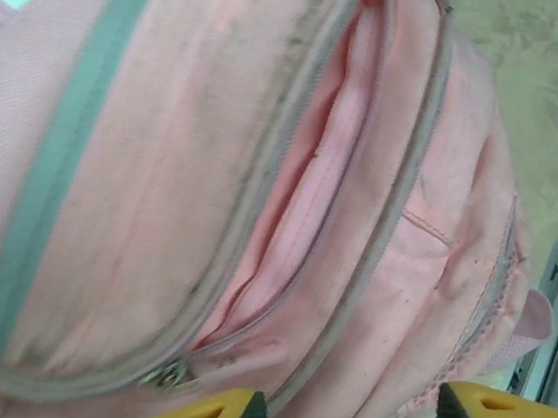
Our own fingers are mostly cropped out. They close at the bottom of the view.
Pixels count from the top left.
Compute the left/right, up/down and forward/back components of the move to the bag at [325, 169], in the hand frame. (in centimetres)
Left by 0.8 centimeters, up by 2.3 centimeters, forward by 8.5 centimeters

